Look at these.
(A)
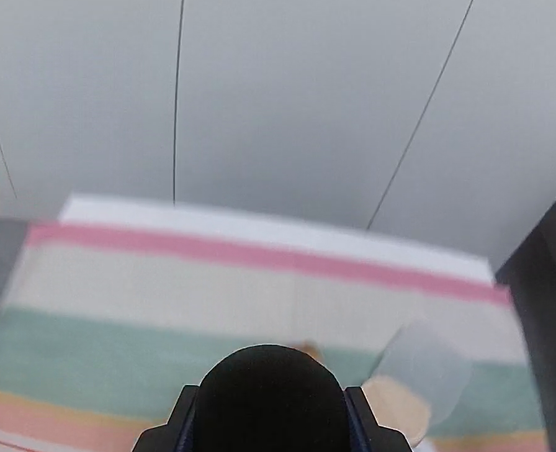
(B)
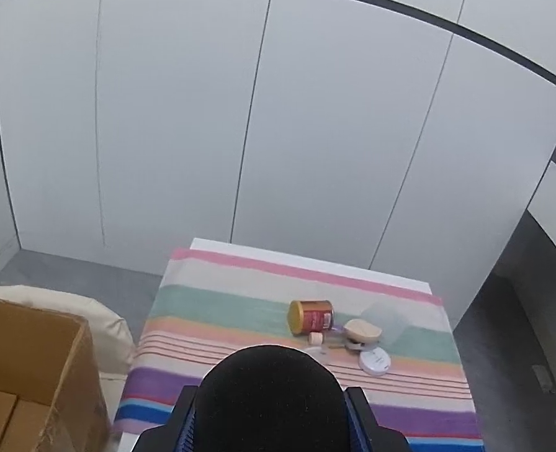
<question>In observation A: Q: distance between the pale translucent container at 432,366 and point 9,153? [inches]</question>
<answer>That's roughly 38.4 inches.</answer>
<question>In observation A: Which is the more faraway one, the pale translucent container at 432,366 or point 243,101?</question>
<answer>The farther one is point 243,101.</answer>
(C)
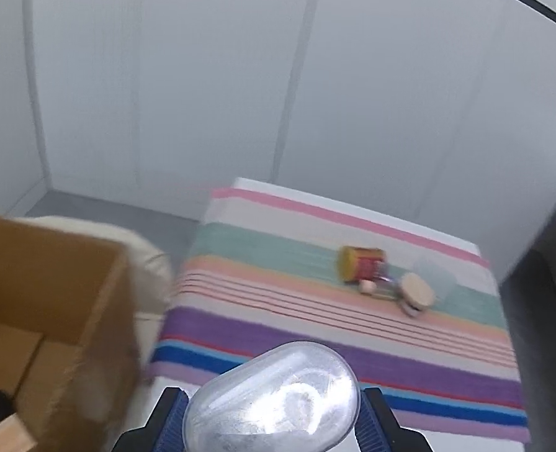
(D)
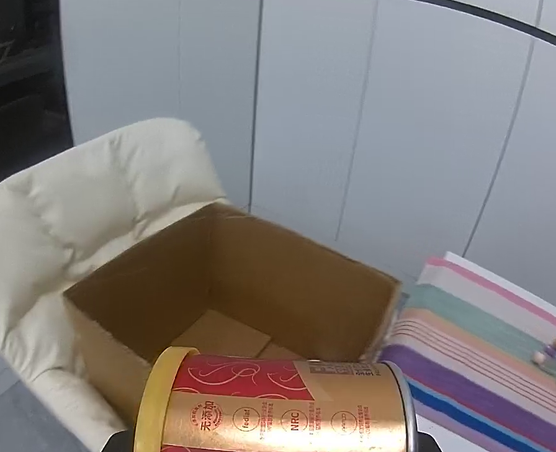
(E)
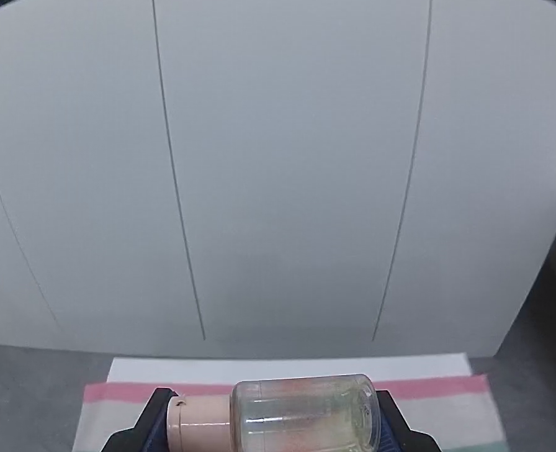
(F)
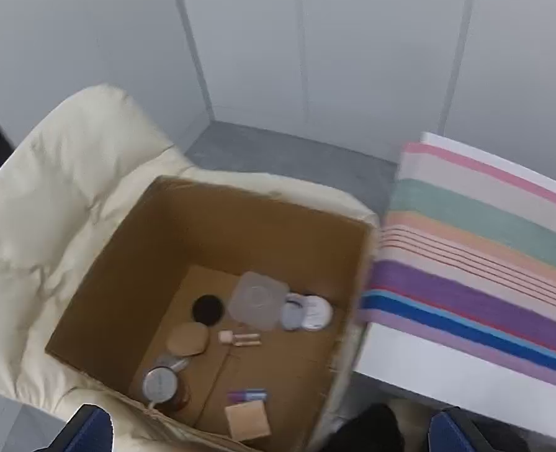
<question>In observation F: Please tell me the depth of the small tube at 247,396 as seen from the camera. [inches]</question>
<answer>Around 19.3 inches.</answer>
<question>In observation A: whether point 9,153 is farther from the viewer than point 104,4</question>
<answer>yes</answer>
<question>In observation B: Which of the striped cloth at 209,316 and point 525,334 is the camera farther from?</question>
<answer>Point 525,334 is the more distant one.</answer>
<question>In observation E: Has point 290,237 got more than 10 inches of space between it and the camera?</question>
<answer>yes</answer>
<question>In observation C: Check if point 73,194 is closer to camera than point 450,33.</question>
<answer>no</answer>
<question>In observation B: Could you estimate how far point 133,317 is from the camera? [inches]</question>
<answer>Point 133,317 sits about 44.8 inches away.</answer>
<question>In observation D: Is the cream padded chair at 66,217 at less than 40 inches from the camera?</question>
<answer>yes</answer>
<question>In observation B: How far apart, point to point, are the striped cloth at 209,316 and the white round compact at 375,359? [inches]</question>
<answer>Looks like 11.3 inches.</answer>
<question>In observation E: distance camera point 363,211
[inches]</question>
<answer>Point 363,211 sits about 30.4 inches away.</answer>
